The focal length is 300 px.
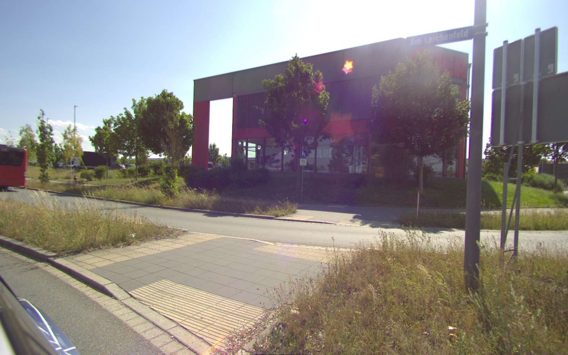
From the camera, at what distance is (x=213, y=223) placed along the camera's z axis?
10.00 metres

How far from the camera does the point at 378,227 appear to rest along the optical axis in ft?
32.0

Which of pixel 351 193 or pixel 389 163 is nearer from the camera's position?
pixel 351 193

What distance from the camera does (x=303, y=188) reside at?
2112 cm

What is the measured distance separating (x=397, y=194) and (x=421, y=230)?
889cm

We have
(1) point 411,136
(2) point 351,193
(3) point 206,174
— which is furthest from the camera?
(3) point 206,174

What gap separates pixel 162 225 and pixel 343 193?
11.8m

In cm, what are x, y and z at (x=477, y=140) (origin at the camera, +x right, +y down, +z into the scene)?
(218, -39, 326)

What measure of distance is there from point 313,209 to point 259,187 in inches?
334

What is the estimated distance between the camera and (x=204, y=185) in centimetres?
2255

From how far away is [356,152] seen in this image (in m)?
25.9

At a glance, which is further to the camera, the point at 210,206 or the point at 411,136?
the point at 411,136

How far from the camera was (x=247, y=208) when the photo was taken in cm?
1281

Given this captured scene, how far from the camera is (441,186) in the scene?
65.0 ft

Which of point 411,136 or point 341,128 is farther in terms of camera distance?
point 341,128

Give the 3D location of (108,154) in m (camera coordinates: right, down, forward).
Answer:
(-18.37, -2.25, 31.63)

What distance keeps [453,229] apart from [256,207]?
7533 mm

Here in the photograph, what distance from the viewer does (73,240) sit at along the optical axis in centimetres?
576

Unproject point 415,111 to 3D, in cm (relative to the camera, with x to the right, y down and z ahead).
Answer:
(839, -393, 1826)

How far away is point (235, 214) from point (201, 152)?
78.5 ft

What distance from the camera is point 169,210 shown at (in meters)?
14.2

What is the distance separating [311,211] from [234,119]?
20728 millimetres

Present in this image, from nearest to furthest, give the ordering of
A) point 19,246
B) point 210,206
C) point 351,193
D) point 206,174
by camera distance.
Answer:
point 19,246 < point 210,206 < point 351,193 < point 206,174
